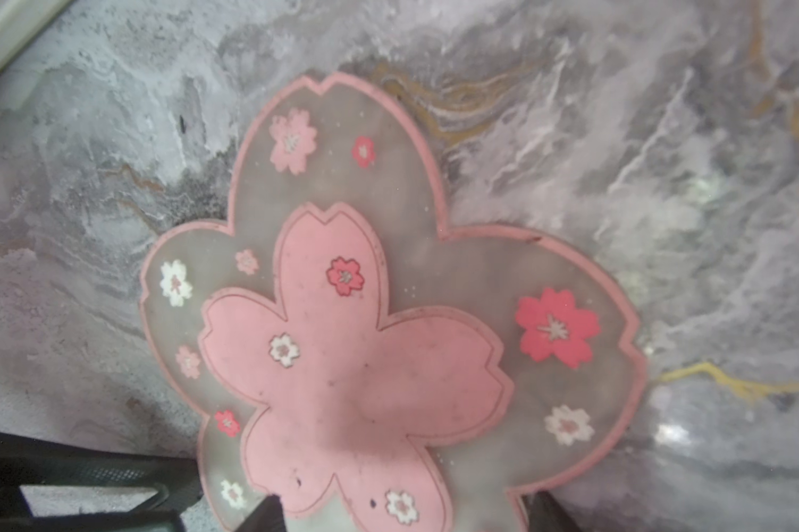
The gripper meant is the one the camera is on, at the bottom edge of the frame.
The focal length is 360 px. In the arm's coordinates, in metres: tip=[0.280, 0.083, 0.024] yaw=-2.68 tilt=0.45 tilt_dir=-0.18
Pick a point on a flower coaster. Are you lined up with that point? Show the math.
Flower coaster: pixel (405, 363)
Where the gripper would land: (415, 482)
Gap right in the picture ≈ -0.002 m
Gap up in the picture ≈ 0.034 m
Picture right, in the arm's axes = (cos(yaw), sin(yaw)) = (cos(-2.68), sin(-2.68)) = (-0.895, -0.445)
Picture up, in the arm's axes = (-sin(yaw), cos(yaw)) = (0.445, -0.895)
Move = gap right × picture right + gap up × picture up = -0.002 × (-0.895, -0.445) + 0.034 × (0.445, -0.895) = (0.017, -0.030) m
Target = tip + move = (0.280, 0.083) + (0.017, -0.030) = (0.297, 0.053) m
Length of the move = √(0.017² + (-0.030)²) = 0.034 m
Lined up (within 0.02 m)? 0.034 ≥ 0.02, so no
